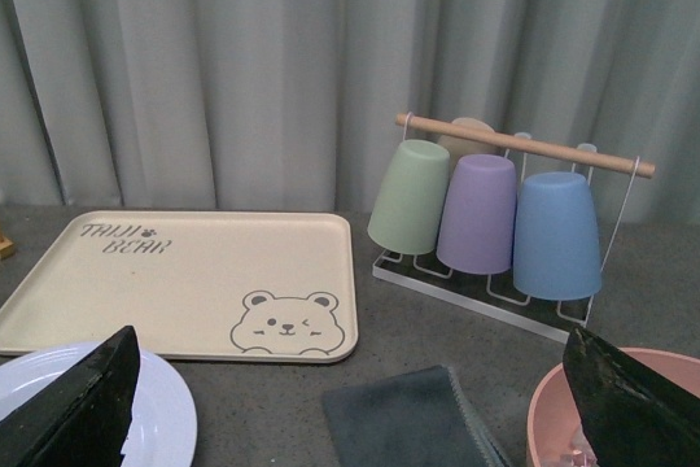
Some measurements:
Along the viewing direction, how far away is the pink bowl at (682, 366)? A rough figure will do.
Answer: 0.36 metres.
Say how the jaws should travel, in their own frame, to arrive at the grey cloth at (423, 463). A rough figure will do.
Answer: Right: 0.09 metres / down: 0.29 metres / forward: 0.17 metres.
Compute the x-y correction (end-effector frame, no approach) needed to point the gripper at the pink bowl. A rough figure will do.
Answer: Right: 0.26 metres / down: 0.20 metres.
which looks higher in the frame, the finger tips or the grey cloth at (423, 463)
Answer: The finger tips.
